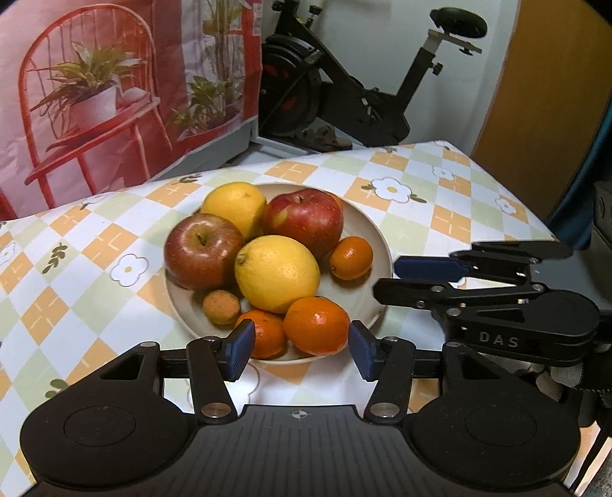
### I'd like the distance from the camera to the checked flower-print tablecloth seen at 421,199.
~34.6 cm.

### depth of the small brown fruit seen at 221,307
~20.1 cm.

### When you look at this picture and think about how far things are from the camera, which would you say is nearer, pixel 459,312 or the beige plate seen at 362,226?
Pixel 459,312.

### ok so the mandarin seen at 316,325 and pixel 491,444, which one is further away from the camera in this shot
The mandarin seen at 316,325.

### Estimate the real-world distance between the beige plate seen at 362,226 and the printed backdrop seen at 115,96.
~72.7 cm.

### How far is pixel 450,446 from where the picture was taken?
~4.3 cm.

